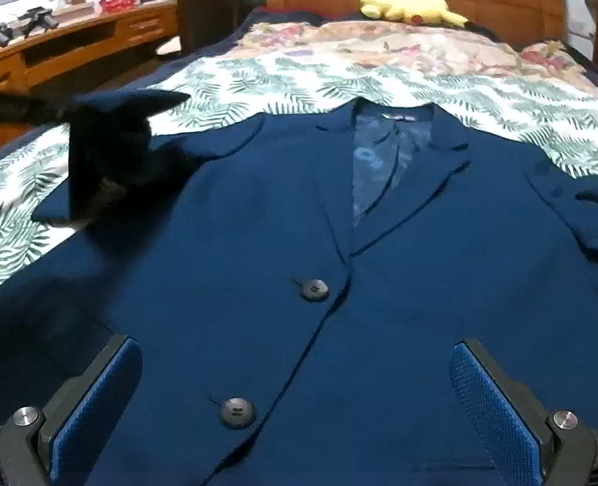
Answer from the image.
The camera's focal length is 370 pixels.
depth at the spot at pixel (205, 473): 15 centimeters
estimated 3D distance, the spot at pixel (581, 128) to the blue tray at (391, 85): not in the image
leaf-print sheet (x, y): (8, 267)
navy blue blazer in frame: yes
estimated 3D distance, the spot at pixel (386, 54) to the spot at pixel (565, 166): 84 centimeters
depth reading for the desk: 112 centimeters
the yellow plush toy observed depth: 124 centimeters
